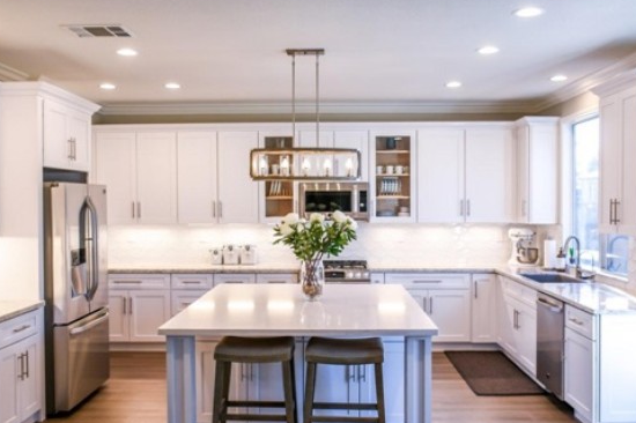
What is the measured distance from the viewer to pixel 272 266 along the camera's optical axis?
6052 mm

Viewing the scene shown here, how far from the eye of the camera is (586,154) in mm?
5231

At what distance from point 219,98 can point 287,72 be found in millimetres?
1495

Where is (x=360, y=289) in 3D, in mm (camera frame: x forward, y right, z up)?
(4239, 325, -600)

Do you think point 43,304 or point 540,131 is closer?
point 43,304

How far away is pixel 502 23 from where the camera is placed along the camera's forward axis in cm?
337

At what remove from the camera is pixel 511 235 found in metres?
6.13

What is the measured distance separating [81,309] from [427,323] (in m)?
2.71

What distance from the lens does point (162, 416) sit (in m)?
4.08

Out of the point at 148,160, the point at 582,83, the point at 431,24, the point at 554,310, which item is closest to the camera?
the point at 431,24

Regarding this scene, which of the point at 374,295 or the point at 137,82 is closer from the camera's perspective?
the point at 374,295

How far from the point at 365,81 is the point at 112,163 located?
9.72 ft

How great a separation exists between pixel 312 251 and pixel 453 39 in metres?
1.73

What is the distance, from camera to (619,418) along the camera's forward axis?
3.59 meters

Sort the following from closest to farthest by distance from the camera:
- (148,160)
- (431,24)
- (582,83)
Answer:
(431,24) → (582,83) → (148,160)

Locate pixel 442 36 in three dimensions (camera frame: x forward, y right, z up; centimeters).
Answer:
(365, 83, 117)

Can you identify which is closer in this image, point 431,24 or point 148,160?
point 431,24

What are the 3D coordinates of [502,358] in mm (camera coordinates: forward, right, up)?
(5544, 1853, -1480)

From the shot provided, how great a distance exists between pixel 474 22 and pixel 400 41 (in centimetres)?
57

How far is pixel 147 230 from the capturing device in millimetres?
6379

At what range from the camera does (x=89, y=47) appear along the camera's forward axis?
3.88 metres

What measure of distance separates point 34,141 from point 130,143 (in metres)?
2.11

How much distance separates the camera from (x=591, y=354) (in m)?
3.61
